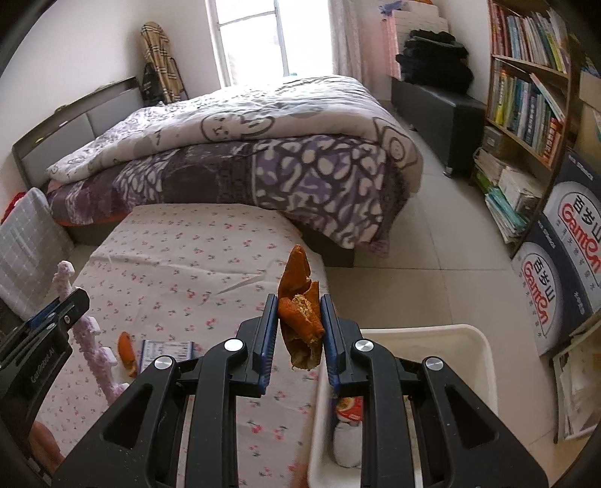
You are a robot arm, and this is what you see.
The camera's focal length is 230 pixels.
The distance between the lens and the spot at (x=272, y=251) is 36.4 cm.
Looking through the camera, the spot at (x=446, y=288) is about 55.1 cm away.
The spot at (x=336, y=110) and the spot at (x=272, y=251) sit about 33.0 cm from each other.
In this photo, of the spot at (x=355, y=295) and the spot at (x=154, y=243), the more distant one is the spot at (x=355, y=295).
As far as I can tell, the spot at (x=336, y=110) is 43.3 cm from the camera.
Of the two, the spot at (x=224, y=428) and the spot at (x=384, y=279), the farther is the spot at (x=384, y=279).
